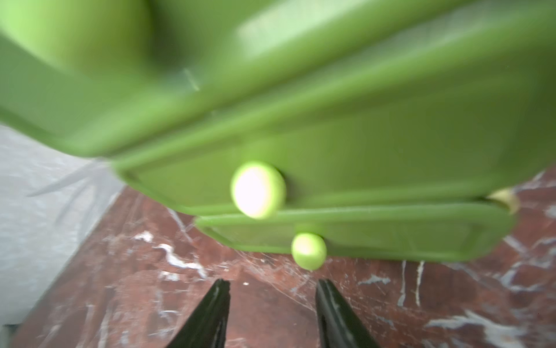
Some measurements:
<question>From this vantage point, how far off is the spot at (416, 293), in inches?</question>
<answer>About 5.2 inches.</answer>
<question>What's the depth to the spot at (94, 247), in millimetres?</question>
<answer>About 384 millimetres.</answer>
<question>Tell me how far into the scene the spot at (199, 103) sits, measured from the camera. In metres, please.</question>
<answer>About 0.062 metres.</answer>
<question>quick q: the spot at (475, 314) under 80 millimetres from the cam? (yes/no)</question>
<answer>No.</answer>
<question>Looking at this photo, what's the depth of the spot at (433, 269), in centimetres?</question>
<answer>About 13.3 centimetres.</answer>
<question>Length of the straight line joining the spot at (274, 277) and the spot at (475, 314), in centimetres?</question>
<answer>About 13.6 centimetres.</answer>
